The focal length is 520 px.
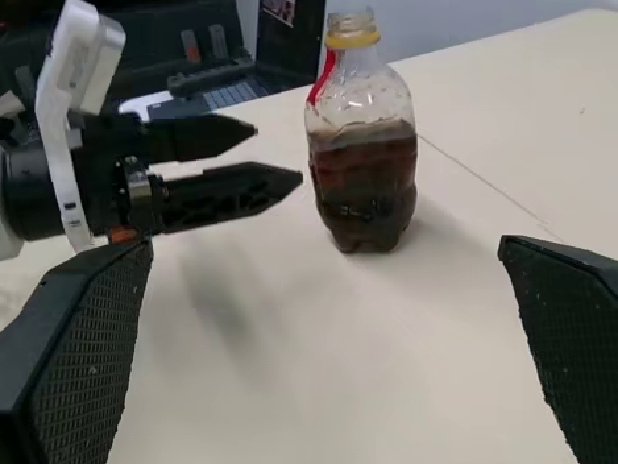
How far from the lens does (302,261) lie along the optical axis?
349 millimetres

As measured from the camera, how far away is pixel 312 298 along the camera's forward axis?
0.319 meters

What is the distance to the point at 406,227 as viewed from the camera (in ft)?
1.123

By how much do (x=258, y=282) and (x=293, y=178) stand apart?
98mm

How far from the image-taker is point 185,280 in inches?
13.50

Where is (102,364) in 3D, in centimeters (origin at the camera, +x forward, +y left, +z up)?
(7.6, 3.0, -1.9)

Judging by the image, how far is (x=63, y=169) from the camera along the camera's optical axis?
22.0 cm

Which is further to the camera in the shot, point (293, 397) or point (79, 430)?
point (293, 397)

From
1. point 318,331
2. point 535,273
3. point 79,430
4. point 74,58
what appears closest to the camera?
point 79,430

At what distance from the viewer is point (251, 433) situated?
0.811ft

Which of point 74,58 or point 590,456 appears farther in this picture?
point 74,58

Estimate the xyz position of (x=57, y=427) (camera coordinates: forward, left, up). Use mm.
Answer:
(62, 30, -23)

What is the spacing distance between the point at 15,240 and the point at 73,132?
0.063m

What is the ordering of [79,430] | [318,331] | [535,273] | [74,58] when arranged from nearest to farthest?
[79,430] → [535,273] → [74,58] → [318,331]

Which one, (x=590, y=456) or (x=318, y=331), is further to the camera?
(x=318, y=331)

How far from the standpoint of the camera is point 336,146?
0.306m

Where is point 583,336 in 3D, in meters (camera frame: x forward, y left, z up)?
(0.081, -0.040, -0.015)

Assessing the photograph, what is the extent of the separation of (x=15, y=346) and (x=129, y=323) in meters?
0.027

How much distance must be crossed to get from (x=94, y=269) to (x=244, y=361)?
0.701 feet

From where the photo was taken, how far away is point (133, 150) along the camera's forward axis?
23.8 cm

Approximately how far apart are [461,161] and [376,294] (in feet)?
0.569

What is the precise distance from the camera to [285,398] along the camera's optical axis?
0.262 metres

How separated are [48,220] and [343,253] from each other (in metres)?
0.185
